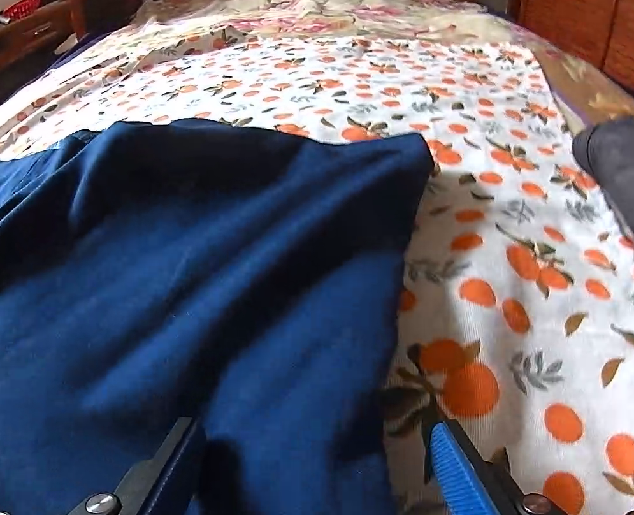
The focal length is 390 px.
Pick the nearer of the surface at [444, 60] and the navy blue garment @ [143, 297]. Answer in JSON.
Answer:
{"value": "navy blue garment @ [143, 297]"}
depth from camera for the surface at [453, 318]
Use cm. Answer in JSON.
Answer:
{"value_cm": 16.7}
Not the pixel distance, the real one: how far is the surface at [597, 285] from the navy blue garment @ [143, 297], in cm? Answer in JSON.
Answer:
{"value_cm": 24.5}
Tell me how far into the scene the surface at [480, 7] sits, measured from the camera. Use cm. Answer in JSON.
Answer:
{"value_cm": 120.3}
